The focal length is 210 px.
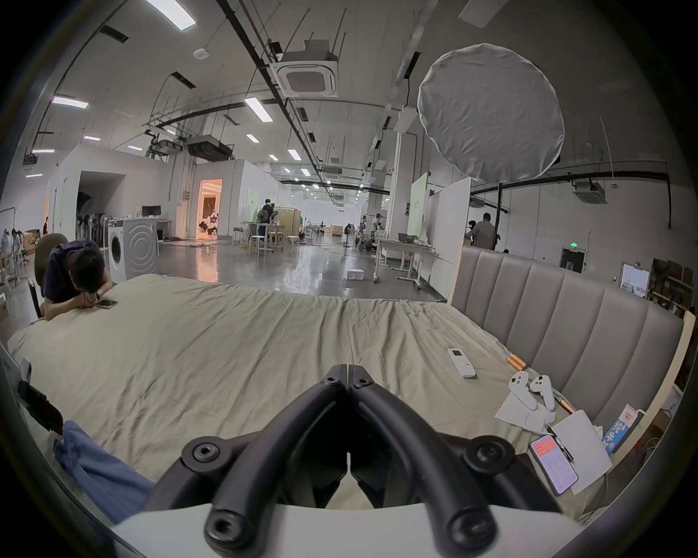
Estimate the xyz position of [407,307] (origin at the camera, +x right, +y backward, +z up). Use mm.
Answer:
(293, -1010, -141)

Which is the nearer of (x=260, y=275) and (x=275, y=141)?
(x=260, y=275)

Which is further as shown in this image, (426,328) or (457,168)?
(457,168)

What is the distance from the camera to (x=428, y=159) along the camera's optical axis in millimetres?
5359

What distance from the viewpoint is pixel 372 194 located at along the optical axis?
697.6 cm

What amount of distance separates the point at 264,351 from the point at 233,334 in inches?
5.54

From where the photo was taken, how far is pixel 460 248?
3.454 feet

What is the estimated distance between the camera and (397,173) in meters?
5.477

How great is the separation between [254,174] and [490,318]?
8150 mm

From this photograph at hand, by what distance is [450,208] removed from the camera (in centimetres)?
283.7

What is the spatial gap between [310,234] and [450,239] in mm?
5007

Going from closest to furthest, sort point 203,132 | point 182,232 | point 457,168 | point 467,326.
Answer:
point 467,326 < point 457,168 < point 203,132 < point 182,232

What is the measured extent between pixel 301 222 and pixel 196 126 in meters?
5.380

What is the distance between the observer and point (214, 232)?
20.997 feet

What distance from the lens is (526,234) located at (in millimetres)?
5736

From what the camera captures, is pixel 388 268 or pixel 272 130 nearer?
pixel 388 268

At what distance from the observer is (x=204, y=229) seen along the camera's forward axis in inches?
248.61

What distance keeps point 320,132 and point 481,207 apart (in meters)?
7.468

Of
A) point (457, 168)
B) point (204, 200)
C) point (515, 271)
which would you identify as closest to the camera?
point (515, 271)

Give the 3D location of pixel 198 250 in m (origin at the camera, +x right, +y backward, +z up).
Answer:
(-4.059, -4.576, 0.788)

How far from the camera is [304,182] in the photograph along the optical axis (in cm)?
683.3

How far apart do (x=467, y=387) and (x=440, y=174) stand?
23.202 feet

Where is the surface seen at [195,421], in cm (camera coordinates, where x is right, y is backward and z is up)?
(-28.0, -24.5, -26.0)
